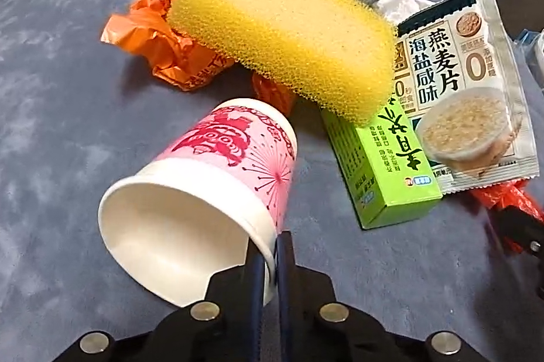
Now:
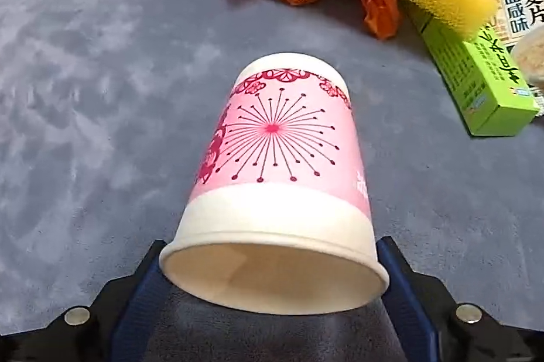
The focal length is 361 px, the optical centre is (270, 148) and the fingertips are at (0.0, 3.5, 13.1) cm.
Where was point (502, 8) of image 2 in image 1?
[410, 75]
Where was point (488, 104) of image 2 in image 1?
[375, 202]
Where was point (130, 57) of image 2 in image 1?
[31, 160]
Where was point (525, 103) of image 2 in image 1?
[422, 194]
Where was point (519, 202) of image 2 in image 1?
[415, 293]
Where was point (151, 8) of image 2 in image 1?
[52, 102]
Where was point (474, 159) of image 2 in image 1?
[364, 256]
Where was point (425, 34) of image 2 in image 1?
[323, 113]
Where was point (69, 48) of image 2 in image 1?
out of view
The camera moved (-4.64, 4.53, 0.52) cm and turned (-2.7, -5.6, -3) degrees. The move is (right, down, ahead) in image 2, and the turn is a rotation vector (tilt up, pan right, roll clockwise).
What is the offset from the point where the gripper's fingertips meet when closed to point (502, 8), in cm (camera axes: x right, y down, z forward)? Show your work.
Match in image 1: (410, 75)
Lens distortion: too large to triangulate
Estimated depth ≈ 19.7 cm
Right of the camera ≈ 15.9 cm
Down from the camera ≈ -9.6 cm
Offset = (right, down, depth) - fingertips = (15.9, -9.6, 19.7) - (0.0, 3.5, 13.1) = (15.9, -13.1, 6.6) cm
Between the fingers? no
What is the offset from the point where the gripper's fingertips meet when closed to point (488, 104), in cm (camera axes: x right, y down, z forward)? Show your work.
Match in image 1: (375, 202)
Lens distortion: too large to triangulate
Estimated depth ≈ 16.6 cm
Right of the camera ≈ 11.6 cm
Down from the camera ≈ -2.3 cm
Offset = (right, down, depth) - fingertips = (11.6, -2.3, 16.6) - (0.0, 3.5, 13.1) = (11.6, -5.8, 3.5) cm
Between the fingers? no
